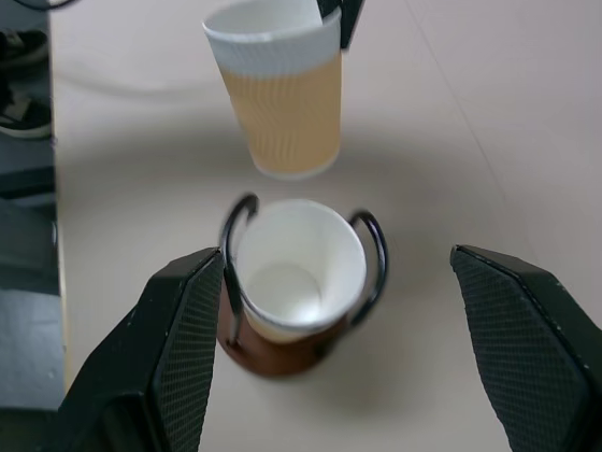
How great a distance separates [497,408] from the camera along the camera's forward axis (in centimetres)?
8.4

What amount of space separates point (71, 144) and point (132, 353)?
0.355 meters

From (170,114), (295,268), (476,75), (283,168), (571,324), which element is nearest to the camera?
(571,324)

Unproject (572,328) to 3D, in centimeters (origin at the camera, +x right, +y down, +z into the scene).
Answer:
(4.3, 1.6, 6.8)

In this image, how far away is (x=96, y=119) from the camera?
0.371m

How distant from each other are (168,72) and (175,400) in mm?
394

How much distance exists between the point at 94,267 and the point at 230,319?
4.44 inches

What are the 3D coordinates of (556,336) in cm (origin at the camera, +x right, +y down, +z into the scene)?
(4.0, 1.7, 6.7)

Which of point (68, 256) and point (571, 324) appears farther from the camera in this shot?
point (68, 256)

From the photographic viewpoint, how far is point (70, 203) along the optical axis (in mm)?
338

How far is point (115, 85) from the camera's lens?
15.30 inches

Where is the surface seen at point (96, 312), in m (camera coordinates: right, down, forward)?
(-0.151, 0.064, 0.309)

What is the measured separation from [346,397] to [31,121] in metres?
1.144

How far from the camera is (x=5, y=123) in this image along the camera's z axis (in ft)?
3.456

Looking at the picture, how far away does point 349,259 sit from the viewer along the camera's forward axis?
0.256m

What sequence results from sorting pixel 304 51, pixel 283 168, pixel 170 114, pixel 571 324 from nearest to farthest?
pixel 571 324 < pixel 304 51 < pixel 283 168 < pixel 170 114

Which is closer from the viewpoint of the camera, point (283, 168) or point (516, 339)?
point (516, 339)

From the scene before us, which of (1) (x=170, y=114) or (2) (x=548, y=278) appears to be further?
(1) (x=170, y=114)

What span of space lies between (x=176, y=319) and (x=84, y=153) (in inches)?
13.44

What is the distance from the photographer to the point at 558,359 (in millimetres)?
65

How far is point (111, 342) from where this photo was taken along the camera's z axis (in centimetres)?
6.5

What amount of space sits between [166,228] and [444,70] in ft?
1.104

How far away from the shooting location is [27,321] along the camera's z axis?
969 millimetres
